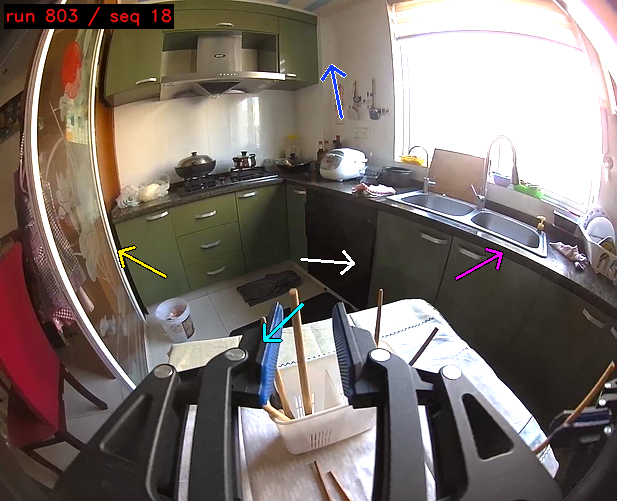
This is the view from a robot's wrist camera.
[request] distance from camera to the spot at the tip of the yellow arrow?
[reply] It's about 1.22 m away.
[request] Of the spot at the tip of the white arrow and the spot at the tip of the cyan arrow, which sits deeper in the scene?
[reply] It would be the spot at the tip of the white arrow.
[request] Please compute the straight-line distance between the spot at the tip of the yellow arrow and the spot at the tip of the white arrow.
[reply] Best guess: 1.52 m.
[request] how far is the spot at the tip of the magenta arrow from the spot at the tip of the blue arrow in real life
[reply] My estimate is 1.94 m.
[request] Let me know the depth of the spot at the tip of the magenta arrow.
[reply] 0.63 m.
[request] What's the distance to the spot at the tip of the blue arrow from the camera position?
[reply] The spot at the tip of the blue arrow sits about 1.59 m away.
